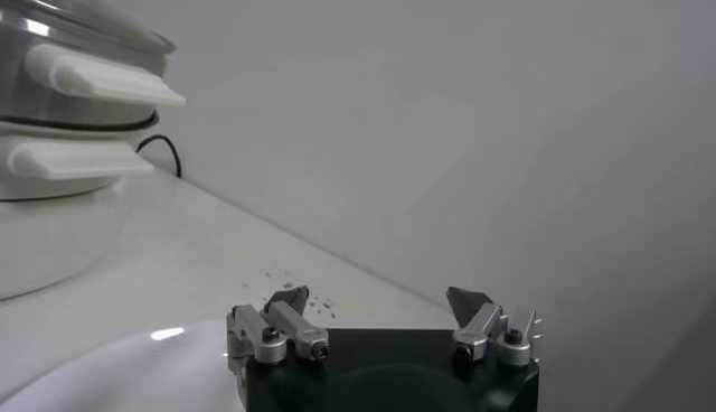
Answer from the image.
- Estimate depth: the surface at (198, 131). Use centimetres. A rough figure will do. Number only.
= 61
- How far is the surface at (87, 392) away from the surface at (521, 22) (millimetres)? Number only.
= 580
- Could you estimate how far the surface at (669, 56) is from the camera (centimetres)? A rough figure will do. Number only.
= 45
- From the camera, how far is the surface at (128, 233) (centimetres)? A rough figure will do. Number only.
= 42
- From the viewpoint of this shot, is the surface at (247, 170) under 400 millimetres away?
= No
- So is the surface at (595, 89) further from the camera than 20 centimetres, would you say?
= Yes
